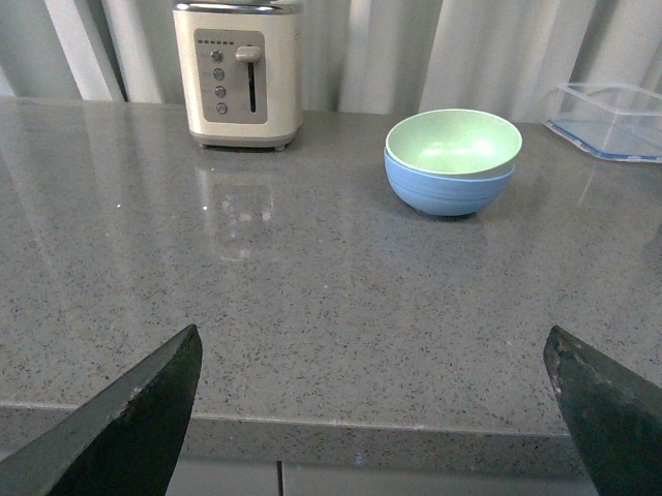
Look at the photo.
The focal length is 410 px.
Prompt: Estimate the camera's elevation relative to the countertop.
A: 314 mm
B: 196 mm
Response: B

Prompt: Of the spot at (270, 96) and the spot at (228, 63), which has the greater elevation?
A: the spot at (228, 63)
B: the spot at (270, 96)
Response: A

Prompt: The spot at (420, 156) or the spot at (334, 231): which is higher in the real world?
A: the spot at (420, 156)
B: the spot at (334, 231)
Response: A

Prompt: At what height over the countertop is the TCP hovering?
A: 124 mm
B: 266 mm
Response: A

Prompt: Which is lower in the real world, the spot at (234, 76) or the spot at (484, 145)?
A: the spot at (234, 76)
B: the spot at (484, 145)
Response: B

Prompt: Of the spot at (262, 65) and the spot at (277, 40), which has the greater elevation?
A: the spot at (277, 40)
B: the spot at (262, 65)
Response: A

